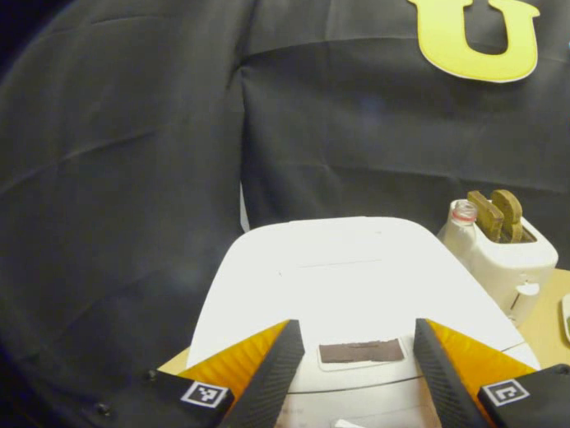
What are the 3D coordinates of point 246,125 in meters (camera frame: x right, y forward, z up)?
(-0.105, 0.616, 0.244)

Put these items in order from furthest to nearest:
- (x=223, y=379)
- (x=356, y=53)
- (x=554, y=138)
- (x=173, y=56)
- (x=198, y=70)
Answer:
(x=198, y=70) > (x=173, y=56) > (x=356, y=53) > (x=554, y=138) > (x=223, y=379)

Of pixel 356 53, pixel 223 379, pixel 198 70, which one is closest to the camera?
pixel 223 379

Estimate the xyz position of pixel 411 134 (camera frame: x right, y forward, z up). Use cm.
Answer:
(22.2, 41.5, 16.7)

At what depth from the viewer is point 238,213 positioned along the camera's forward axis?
0.711 meters

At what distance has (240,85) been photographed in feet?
1.895

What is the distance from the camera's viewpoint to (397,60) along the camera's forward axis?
14.50 inches

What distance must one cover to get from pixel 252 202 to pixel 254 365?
0.664 metres

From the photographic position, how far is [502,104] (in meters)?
0.291

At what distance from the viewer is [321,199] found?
23.79 inches

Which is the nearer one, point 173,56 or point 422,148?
point 422,148

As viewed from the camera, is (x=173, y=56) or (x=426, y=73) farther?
(x=173, y=56)

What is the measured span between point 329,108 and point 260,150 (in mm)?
217

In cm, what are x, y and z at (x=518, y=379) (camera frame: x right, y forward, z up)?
(7.6, 4.7, -7.0)

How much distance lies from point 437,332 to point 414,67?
0.469 meters

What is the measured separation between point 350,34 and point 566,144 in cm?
47.4

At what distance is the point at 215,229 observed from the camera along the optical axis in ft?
2.218

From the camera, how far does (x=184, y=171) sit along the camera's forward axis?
59.5 cm

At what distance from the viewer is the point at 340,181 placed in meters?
0.549

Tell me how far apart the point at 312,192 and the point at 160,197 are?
36.0cm

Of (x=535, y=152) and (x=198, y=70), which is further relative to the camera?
(x=198, y=70)

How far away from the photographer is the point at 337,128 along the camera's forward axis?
0.492 metres

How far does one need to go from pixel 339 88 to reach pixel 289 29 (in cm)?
21.4
